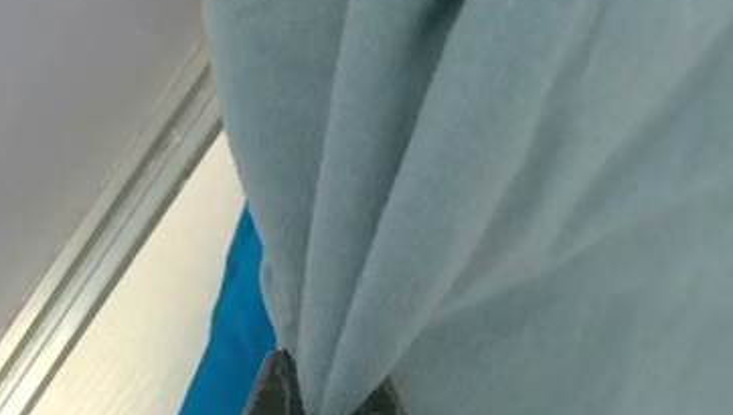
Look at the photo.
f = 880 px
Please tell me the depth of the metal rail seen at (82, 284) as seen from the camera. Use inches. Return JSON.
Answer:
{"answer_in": 16.2}
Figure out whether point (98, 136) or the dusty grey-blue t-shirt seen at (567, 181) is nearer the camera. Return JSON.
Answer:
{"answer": "dusty grey-blue t-shirt seen at (567, 181)"}
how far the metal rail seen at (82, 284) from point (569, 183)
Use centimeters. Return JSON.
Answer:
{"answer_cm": 30.2}
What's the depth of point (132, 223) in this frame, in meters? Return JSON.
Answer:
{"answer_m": 0.417}
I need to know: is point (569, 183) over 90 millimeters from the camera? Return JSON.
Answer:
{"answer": true}
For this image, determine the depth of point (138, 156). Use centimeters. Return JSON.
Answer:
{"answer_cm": 44.2}
